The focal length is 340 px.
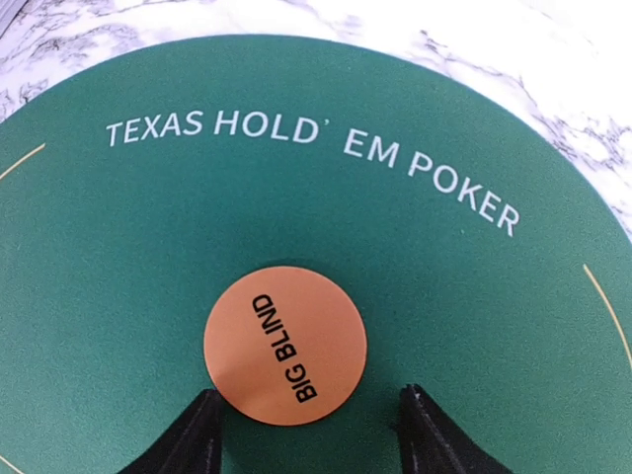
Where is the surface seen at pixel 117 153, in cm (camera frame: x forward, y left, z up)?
(11.7, 7.5, 3.2)

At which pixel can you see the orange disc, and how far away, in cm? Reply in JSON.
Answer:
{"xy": [285, 344], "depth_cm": 9.7}

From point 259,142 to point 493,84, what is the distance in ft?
0.356

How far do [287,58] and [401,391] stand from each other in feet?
0.429

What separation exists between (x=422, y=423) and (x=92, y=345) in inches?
4.27

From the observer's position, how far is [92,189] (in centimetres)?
11.3

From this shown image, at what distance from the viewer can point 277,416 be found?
92mm

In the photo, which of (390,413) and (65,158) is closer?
(390,413)

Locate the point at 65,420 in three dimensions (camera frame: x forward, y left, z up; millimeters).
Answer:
(91, 90, -69)

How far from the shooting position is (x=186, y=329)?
101 millimetres

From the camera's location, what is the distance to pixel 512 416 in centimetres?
9.3

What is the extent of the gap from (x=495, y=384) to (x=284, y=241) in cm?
8.8

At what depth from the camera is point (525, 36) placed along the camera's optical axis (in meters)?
0.140

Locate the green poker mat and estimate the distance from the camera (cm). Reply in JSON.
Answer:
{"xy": [296, 198], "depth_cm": 11.2}

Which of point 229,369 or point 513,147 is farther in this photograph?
point 513,147

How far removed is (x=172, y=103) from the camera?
12.2cm

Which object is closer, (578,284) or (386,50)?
(578,284)

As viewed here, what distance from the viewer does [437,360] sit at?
0.099m

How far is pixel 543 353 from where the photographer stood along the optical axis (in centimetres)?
9.9
